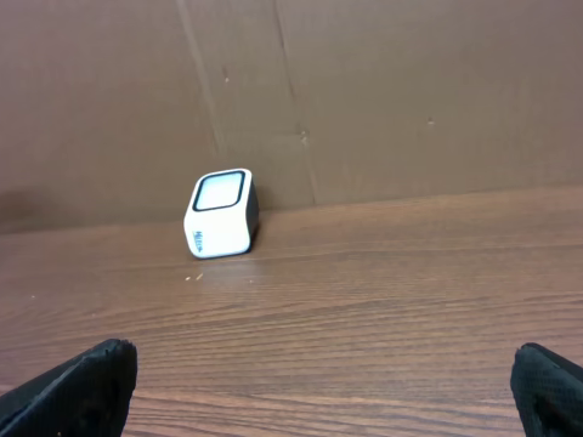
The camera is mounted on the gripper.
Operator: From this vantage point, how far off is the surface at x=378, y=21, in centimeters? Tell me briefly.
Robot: The distance between the lens and the surface at x=378, y=21 is 51cm.
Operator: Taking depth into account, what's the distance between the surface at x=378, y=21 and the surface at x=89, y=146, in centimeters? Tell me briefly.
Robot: The surface at x=378, y=21 and the surface at x=89, y=146 sit about 55cm from each other.
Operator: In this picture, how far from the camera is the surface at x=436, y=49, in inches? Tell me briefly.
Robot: The distance from the camera to the surface at x=436, y=49 is 20in.
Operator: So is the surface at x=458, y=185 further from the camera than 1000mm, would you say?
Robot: no
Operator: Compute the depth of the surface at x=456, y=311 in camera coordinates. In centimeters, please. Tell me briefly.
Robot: Measured from the camera, the surface at x=456, y=311 is 36cm away.
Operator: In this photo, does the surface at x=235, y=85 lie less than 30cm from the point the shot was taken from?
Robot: no
